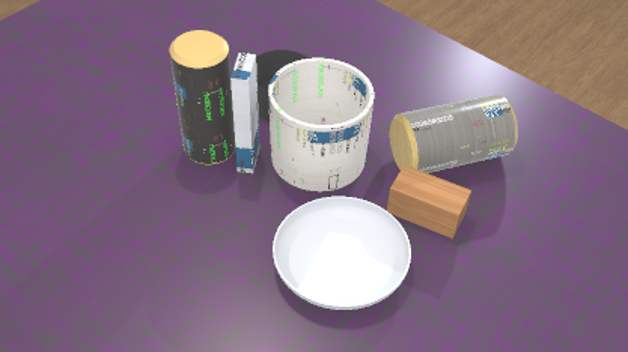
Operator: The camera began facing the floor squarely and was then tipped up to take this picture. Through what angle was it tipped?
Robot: 43 degrees.
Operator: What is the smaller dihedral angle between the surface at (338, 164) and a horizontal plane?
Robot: 89 degrees.
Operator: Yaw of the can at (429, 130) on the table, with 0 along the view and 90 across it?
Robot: 70 degrees.
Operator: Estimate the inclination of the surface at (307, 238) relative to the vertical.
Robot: 89 degrees.
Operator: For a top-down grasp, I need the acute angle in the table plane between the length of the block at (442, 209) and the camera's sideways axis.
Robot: 27 degrees.
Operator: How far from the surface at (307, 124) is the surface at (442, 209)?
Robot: 6 in.
